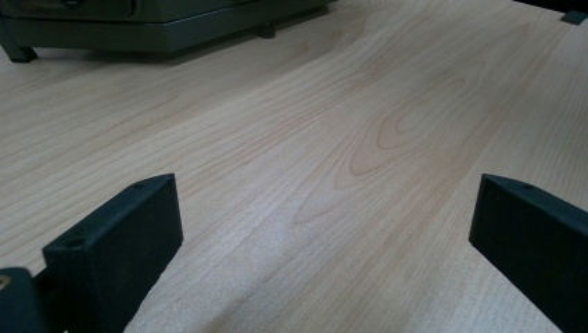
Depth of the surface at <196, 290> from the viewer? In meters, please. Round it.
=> 0.10 meters
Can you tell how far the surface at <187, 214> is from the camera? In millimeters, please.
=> 118 millimeters
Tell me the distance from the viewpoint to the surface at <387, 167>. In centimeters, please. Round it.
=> 14 centimeters
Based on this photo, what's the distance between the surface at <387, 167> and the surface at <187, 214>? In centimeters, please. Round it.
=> 9 centimeters
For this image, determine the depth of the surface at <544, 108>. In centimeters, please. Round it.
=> 19 centimeters
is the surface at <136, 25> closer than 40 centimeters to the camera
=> yes
